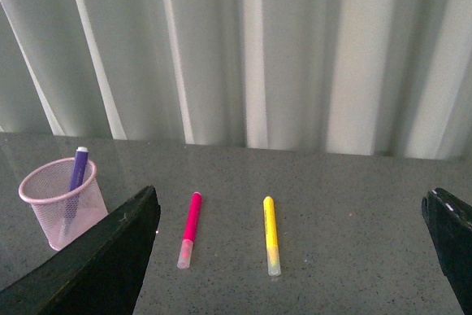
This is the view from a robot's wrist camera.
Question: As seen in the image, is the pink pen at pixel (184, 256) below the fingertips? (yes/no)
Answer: yes

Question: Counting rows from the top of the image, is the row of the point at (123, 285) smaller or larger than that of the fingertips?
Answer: larger

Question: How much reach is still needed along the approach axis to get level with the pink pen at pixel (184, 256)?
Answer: around 20.4 cm

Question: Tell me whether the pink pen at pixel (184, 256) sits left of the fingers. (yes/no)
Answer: yes

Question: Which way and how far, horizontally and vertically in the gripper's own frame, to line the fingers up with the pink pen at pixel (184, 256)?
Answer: left 10.8 cm, down 29.3 cm

